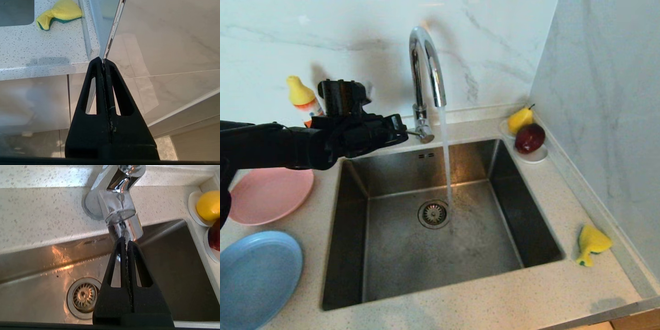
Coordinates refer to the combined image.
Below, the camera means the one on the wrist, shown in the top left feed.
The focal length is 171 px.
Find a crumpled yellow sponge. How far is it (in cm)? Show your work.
Pixel: (60, 12)
Opposite edges: (35, 21), (78, 5)
Apparent span = √((78 − 35)² + (21 − 5)²) = 46 px
Actual span ≈ 10.4 cm
Depth = focal length × actual span / apparent span = 171 × 10.4 / 46 = 38.7 cm
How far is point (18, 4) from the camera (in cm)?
62.1
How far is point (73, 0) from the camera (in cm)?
41.2
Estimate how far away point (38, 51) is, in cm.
34.5
